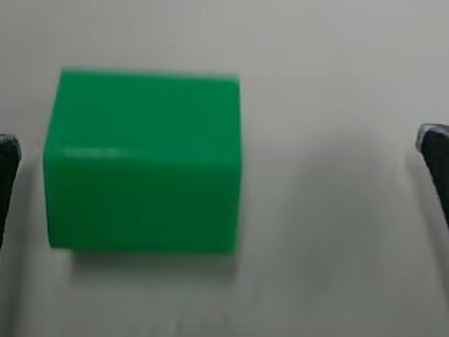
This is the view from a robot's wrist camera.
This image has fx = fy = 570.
The image puts the green block located at (144, 146) at a depth of 83 mm.
The span of the green block located at (144, 146) from edge to edge is 29 mm.
